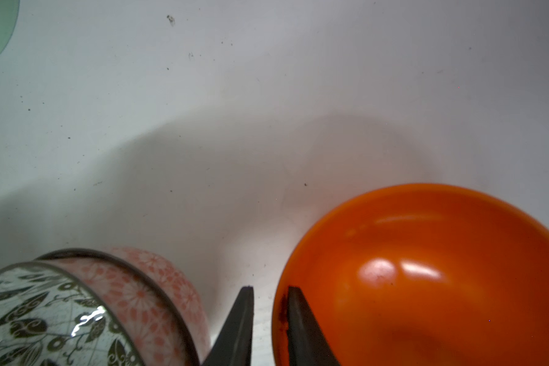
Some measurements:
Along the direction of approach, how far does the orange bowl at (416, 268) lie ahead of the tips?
It's 12 millimeters.

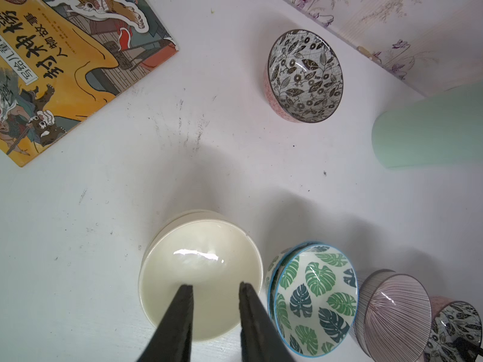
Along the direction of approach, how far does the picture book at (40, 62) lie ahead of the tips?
It's 191 millimeters.

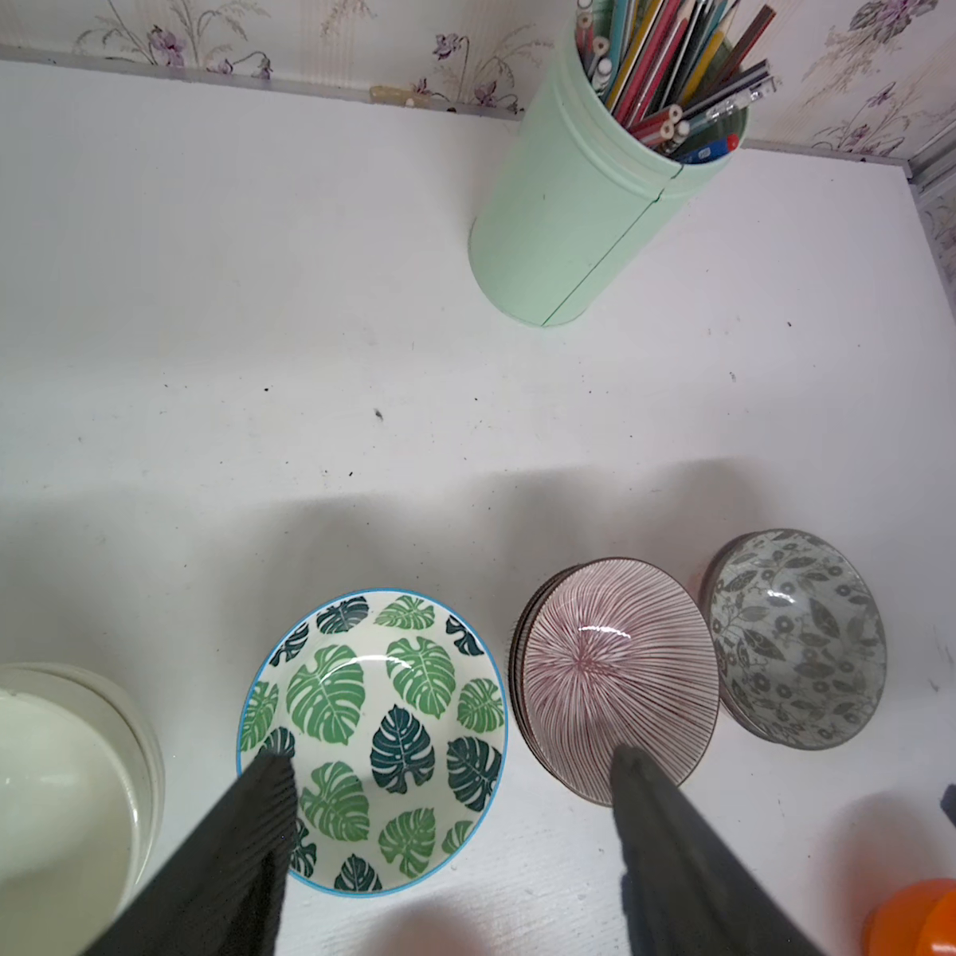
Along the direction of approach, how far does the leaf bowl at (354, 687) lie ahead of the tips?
It's 143 millimeters.

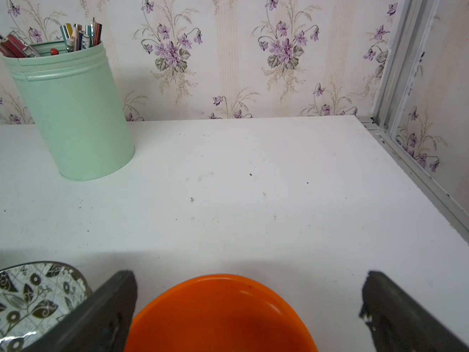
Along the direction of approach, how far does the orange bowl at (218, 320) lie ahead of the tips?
It's 31 millimeters.

